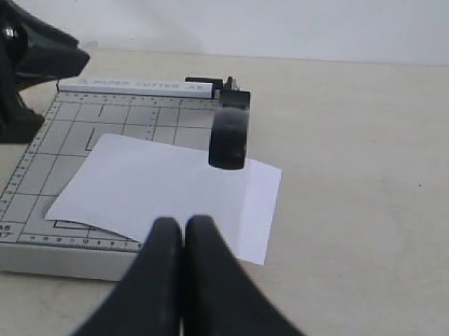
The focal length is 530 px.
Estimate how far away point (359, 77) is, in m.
0.651
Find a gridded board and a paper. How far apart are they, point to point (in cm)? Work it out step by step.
Gridded board: pixel (17, 241), depth ≈ 40.2 cm
Paper: pixel (131, 182), depth ≈ 45.0 cm
Gap across the image ≈ 8.9 cm
Depth gap = 45.0 − 40.2 = 4.8 cm
Distance = √(gap across the image² + depth gap²) = √(8.9² + 4.8²) = 10.1 cm
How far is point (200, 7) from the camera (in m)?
0.665
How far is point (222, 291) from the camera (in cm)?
8.5
